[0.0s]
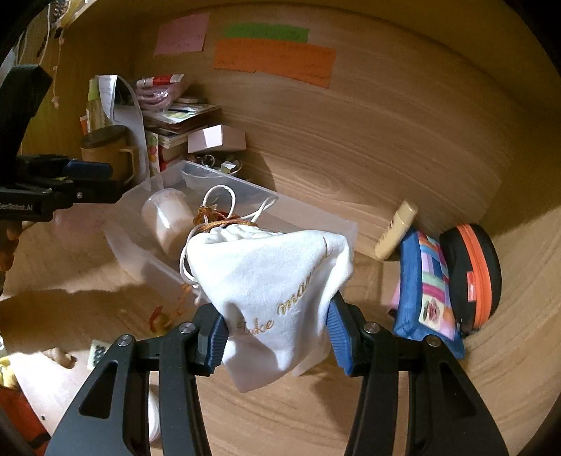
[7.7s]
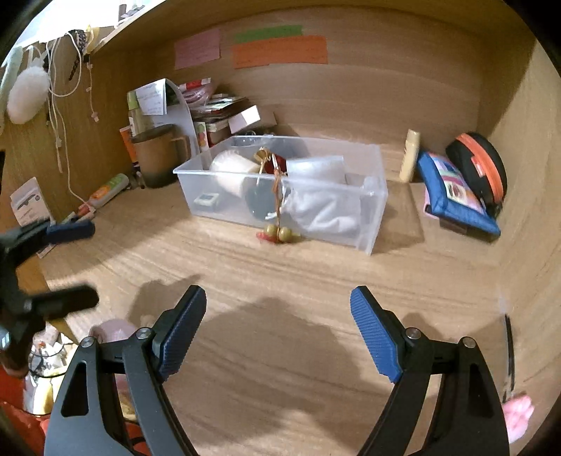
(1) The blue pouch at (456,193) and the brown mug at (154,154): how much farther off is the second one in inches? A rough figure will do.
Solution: Something like 5 inches.
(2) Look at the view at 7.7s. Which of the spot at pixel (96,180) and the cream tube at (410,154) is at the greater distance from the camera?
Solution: The spot at pixel (96,180), I'd say.
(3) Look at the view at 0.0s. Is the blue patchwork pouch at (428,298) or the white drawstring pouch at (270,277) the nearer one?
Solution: Closer: the white drawstring pouch
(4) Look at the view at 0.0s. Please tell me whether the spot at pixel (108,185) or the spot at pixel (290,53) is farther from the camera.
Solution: The spot at pixel (290,53) is the farther one.
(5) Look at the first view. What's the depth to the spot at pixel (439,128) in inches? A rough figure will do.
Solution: Roughly 8 inches from the viewpoint.
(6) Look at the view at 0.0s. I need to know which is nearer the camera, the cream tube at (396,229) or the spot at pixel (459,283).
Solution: Looks like the spot at pixel (459,283).
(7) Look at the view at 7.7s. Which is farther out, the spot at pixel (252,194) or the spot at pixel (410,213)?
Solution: The spot at pixel (410,213) is farther.
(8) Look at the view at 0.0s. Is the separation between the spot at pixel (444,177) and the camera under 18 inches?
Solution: Yes.
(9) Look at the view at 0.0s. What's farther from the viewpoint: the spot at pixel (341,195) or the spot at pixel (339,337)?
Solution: The more distant is the spot at pixel (341,195).
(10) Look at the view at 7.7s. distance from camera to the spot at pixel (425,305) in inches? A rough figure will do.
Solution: About 6 inches from the camera.
